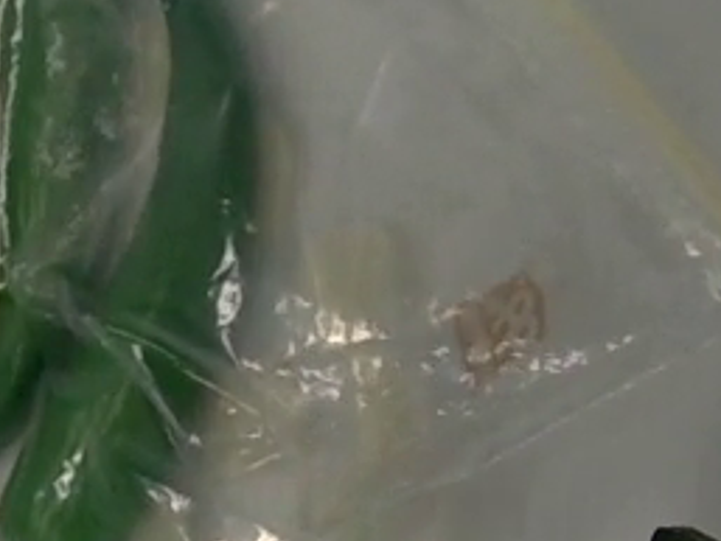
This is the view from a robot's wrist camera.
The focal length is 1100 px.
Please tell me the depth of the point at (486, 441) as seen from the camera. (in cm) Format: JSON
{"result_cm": 23.7}
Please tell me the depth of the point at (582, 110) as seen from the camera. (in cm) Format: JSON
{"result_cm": 23.7}
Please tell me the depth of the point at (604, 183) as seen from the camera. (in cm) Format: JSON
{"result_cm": 23.3}
